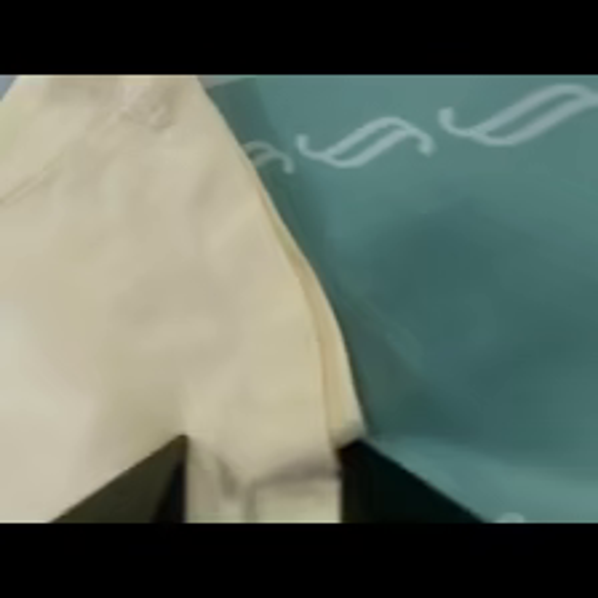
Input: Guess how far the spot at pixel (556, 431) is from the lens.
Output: Looks like 13.9 centimetres.
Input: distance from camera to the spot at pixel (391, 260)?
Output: The spot at pixel (391, 260) sits about 14.6 centimetres away.
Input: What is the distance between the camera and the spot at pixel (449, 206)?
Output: The depth is 13.5 centimetres.
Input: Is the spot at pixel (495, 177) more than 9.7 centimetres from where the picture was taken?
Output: Yes.
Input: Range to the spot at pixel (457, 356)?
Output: About 14.4 centimetres from the camera.
